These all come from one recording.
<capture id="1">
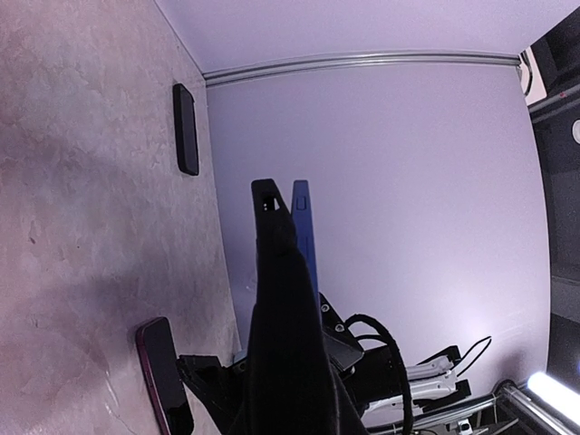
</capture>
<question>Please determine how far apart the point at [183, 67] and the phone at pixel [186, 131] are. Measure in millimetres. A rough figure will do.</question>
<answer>150 millimetres</answer>
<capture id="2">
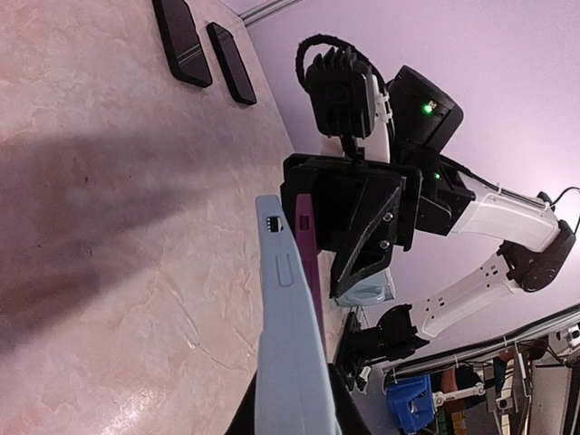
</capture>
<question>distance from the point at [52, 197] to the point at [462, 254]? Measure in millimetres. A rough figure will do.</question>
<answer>775 millimetres</answer>
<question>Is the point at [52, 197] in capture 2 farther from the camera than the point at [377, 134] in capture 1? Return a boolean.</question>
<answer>False</answer>
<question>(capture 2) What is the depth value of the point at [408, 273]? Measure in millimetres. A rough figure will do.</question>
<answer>736 millimetres</answer>
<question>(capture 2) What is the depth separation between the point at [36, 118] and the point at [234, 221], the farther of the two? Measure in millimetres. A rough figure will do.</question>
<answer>203 millimetres</answer>
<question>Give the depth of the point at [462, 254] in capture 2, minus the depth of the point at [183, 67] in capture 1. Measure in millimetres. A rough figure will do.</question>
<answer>160 millimetres</answer>
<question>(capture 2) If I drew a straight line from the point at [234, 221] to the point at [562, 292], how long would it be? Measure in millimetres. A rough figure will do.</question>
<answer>853 millimetres</answer>
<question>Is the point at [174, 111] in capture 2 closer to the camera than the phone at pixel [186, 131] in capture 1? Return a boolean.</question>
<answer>True</answer>
